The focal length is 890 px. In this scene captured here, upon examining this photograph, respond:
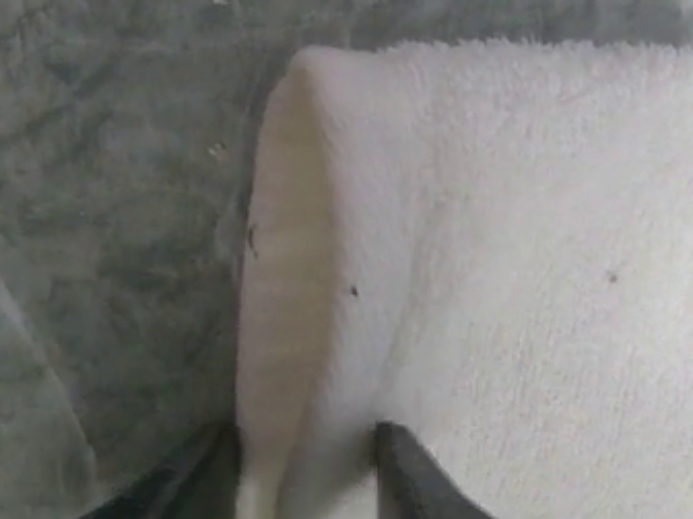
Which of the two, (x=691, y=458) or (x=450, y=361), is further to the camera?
(x=691, y=458)

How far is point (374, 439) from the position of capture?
0.15 m

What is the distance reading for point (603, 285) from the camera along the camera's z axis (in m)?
0.16

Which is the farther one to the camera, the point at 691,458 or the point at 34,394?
the point at 691,458

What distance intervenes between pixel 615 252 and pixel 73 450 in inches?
3.94

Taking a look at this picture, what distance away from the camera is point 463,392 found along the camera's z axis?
15.9 centimetres

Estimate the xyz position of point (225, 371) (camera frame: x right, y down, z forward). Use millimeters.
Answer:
(-20, 19, 147)

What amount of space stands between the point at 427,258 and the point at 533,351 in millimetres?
29

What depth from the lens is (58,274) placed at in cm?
13.4

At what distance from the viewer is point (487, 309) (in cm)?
15.6

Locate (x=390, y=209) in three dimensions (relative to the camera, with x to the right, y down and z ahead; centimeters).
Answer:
(0.7, -0.8, 14.3)

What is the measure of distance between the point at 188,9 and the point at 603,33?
0.233ft

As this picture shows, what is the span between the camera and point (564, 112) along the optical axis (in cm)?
15.1

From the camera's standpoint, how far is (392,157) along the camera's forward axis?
0.464ft

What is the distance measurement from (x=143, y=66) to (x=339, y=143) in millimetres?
30

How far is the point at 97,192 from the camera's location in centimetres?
13.3

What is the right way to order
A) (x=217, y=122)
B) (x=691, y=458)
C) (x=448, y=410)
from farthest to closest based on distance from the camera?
(x=691, y=458) → (x=448, y=410) → (x=217, y=122)

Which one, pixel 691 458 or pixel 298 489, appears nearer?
pixel 298 489

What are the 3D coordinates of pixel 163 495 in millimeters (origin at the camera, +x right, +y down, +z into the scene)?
(-22, 28, 103)

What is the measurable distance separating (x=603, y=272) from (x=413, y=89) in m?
0.05

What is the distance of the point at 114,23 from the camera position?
0.419ft

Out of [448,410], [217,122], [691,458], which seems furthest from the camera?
[691,458]
